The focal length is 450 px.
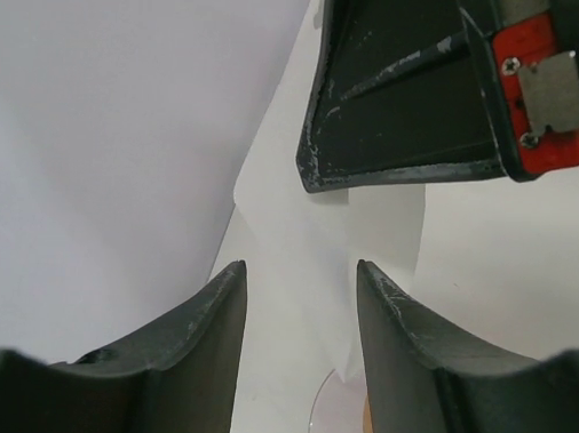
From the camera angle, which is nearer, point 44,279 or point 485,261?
point 485,261

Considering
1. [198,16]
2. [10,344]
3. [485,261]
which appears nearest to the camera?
[485,261]

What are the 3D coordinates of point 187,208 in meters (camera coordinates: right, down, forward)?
(-0.160, -0.013, 0.707)

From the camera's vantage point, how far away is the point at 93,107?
0.582 m

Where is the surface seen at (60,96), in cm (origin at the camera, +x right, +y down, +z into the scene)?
(-28.0, -14.7, 55.4)

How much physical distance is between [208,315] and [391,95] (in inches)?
2.75

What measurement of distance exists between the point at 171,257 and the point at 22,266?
0.670ft

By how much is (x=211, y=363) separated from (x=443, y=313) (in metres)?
0.413

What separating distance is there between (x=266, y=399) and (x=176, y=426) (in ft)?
1.835

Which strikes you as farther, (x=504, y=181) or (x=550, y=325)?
(x=504, y=181)

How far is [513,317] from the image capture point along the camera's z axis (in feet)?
1.356

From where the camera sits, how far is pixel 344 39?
0.119 metres

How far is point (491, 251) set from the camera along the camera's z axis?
0.442m

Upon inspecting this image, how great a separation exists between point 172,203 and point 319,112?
0.586 meters

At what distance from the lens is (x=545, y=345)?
390 mm

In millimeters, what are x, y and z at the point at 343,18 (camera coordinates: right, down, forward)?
(14, -52, 117)

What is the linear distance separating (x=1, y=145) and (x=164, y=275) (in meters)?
0.288

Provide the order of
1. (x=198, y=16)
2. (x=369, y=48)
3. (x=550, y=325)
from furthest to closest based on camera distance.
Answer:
(x=198, y=16)
(x=550, y=325)
(x=369, y=48)

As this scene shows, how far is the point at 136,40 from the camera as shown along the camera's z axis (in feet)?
1.960

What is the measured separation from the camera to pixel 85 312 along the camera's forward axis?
0.638 m

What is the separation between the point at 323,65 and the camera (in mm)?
125

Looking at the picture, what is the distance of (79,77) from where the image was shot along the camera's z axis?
56.2 cm

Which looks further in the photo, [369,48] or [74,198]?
[74,198]
